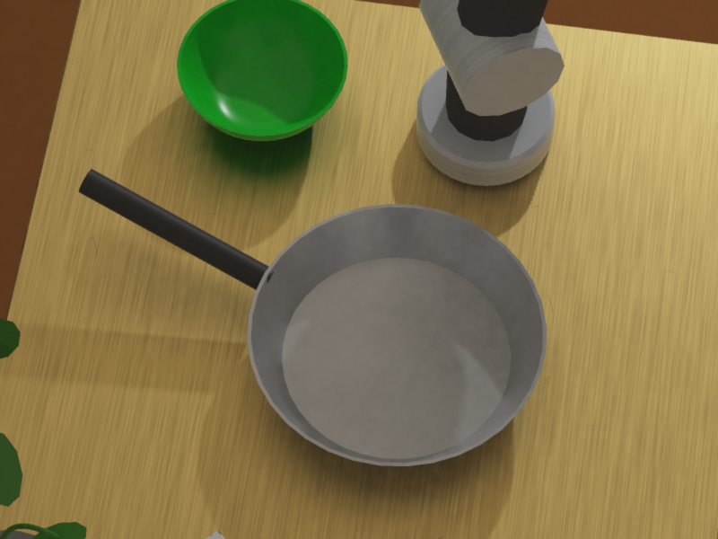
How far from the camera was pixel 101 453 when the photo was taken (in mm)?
2470

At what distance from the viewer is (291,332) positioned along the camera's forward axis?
2.52m

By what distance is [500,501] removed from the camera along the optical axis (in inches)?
96.45

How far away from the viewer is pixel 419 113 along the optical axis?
2.59 metres

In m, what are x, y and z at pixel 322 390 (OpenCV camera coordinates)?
(-0.029, 0.097, 2.495)

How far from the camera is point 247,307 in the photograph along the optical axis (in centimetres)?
253.8

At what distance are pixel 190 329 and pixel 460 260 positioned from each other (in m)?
0.23

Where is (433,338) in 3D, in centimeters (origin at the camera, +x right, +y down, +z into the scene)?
(6.1, 5.6, 251.9)

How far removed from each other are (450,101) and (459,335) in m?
0.20

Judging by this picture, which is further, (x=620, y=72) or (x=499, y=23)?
(x=620, y=72)

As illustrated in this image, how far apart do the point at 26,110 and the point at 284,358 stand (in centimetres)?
126.8

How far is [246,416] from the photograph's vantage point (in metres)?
2.49

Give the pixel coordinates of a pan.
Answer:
(378, 326)

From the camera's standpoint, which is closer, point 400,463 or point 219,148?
point 400,463

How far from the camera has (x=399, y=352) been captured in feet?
8.24

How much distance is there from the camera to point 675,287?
8.361 feet

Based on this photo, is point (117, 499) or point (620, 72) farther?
point (620, 72)

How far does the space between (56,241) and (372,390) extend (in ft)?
0.98
